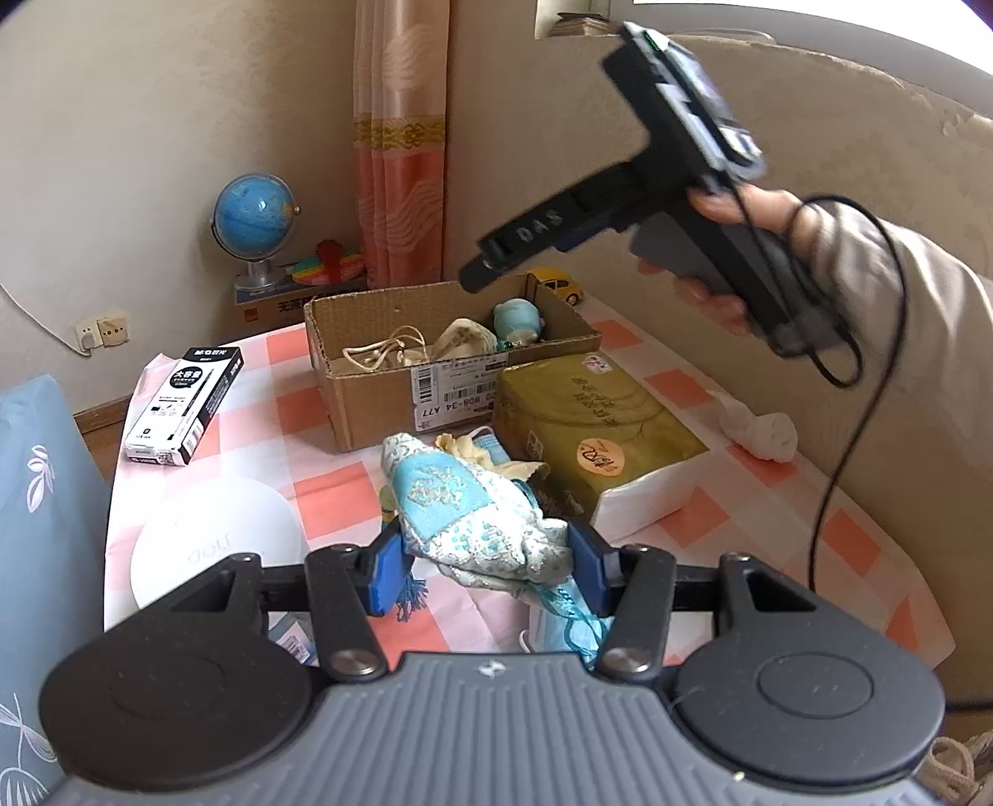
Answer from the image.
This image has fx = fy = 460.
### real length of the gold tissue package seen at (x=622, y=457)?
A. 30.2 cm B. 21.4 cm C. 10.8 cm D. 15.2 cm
D.

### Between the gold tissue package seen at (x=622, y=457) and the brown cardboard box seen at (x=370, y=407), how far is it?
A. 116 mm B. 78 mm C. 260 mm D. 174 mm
D.

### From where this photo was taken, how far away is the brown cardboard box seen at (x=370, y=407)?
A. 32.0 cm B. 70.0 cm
A.

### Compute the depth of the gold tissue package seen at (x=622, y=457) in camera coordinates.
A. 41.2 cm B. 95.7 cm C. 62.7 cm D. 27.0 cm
D.

